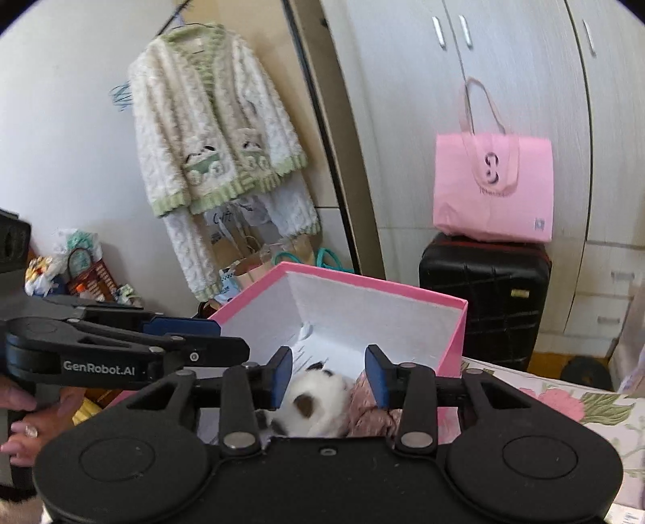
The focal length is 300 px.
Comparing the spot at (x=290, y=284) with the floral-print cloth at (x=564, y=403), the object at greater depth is the spot at (x=290, y=284).
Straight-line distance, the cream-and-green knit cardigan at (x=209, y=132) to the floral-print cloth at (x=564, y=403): 1001 mm.
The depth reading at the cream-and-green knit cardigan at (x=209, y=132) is 776 mm.
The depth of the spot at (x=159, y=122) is 674 mm.
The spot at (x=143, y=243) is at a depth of 1249 mm.
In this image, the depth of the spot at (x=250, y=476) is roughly 45 mm.
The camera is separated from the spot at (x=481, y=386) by 79 mm.
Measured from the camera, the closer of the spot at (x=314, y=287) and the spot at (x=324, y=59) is the spot at (x=314, y=287).
